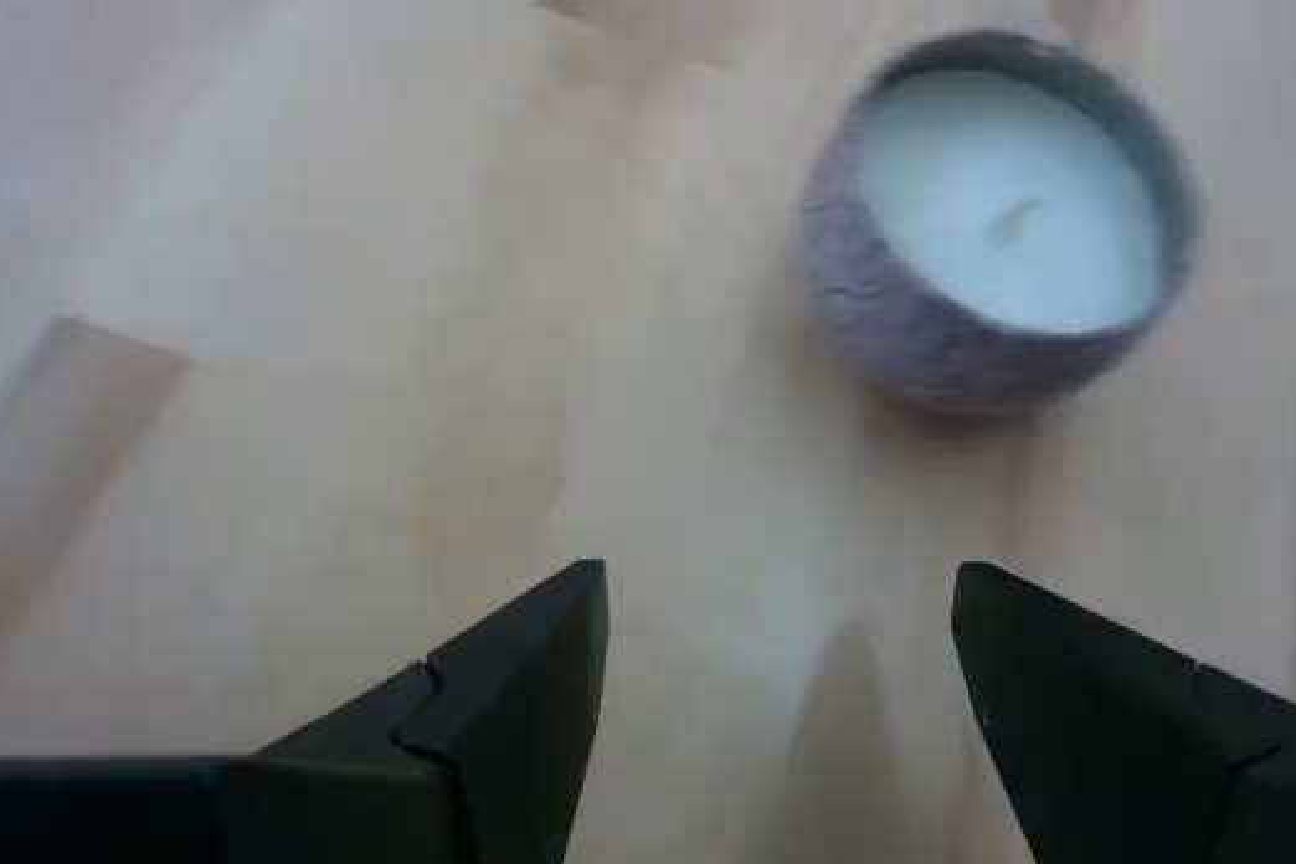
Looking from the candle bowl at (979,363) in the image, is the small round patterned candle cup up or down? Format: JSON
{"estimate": "up"}
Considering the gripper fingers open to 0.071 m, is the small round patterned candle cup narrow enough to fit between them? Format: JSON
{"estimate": true}
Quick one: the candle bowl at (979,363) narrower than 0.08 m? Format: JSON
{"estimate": true}
